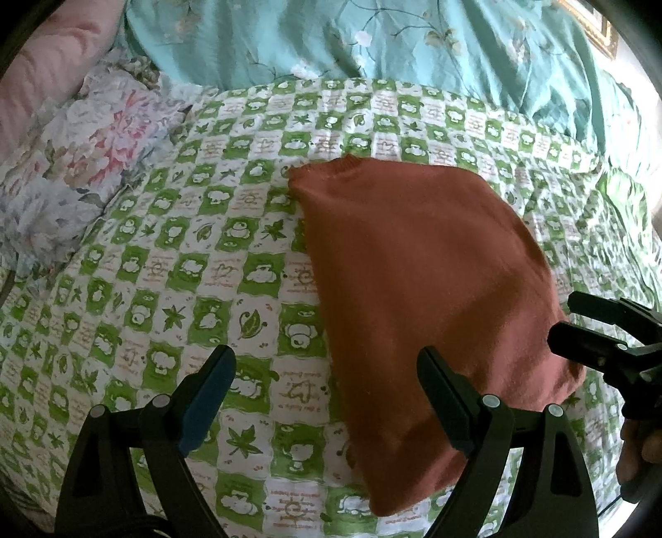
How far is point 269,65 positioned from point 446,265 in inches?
16.20

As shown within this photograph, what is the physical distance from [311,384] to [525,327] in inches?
7.06

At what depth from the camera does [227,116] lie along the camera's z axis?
328 mm

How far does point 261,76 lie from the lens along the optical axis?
1.076ft

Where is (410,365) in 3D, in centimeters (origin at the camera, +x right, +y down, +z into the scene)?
(5.5, 5.6, 15.3)

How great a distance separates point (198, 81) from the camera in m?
0.321

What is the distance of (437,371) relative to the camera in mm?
86

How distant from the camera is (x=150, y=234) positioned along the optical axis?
0.251m

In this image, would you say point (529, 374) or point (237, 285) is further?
point (237, 285)

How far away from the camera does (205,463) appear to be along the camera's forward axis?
0.141 metres

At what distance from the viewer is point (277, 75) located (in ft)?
1.086

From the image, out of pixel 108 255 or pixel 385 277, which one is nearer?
pixel 385 277

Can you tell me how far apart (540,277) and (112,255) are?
471 mm

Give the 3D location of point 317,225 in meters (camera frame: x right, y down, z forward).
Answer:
(-0.007, -0.044, 0.209)

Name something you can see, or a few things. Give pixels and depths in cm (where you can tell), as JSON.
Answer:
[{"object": "turquoise floral quilt", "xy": [372, 37]}, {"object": "rust-red knit garment", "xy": [418, 272], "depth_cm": 18.4}, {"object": "green-and-white checked bedspread", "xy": [186, 265], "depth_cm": 23.3}, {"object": "floral pillow", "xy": [83, 165]}]

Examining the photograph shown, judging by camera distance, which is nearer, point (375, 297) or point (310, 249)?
point (375, 297)

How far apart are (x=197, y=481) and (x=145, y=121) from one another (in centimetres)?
46.8

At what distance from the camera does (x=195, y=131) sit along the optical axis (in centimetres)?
31.9
